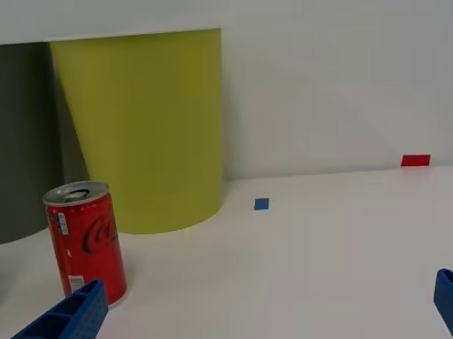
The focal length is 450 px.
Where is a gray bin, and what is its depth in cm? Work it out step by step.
Location: (19, 140)
Edges: (31, 44), (31, 233)
Size in the image = 233 - 44 = 189 px
Real size ~ 22.7 cm
Depth = focal length * real size / size in the image = 450 * 22.7 / 189 = 54.0 cm
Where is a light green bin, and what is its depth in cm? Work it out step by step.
Location: (142, 125)
Edges: (78, 139), (222, 128)
Size in the image = sqrt((222 - 78)**2 + (139 - 128)**2) = 144 px
Real size ~ 16.9 cm
Depth = focal length * real size / size in the image = 450 * 16.9 / 144 = 52.8 cm
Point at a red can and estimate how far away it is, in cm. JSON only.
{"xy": [85, 240], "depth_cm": 36.2}
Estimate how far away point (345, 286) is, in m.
0.407
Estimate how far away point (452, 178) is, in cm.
65.0
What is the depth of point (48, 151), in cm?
55.3
